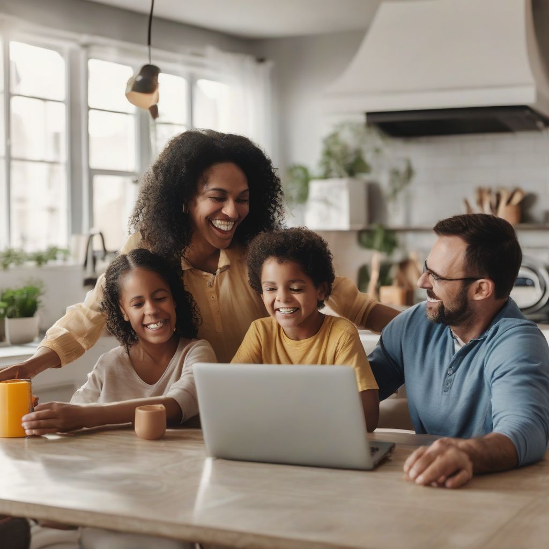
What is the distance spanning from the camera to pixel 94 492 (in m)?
1.32

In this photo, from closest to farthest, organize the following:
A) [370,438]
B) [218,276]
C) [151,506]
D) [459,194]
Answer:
1. [151,506]
2. [370,438]
3. [218,276]
4. [459,194]

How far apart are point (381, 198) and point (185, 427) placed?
4.67m

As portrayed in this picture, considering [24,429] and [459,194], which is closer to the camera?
[24,429]

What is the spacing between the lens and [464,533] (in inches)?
43.4

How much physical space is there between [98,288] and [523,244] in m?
4.09

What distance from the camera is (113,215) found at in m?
5.90

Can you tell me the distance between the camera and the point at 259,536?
111 cm

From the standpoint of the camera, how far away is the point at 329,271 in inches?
79.5

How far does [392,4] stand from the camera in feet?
16.3

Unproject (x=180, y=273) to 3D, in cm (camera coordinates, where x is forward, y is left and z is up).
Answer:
(225, 26, 0)

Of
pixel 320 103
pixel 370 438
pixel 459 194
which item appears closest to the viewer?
pixel 370 438

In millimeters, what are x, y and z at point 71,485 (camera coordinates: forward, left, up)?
(1371, 345, -359)

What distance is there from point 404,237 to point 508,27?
1.96 metres

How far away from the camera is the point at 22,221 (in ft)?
17.3

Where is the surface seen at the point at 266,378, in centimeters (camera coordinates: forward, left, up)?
(146, 1, -19)

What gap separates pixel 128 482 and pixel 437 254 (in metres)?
0.85

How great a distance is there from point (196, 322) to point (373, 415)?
58 cm

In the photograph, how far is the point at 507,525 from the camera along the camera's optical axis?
1.14 meters

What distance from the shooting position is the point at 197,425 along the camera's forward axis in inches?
78.8

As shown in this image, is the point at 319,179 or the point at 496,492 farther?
the point at 319,179

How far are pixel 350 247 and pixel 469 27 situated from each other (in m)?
2.05

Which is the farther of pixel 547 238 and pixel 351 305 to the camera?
pixel 547 238
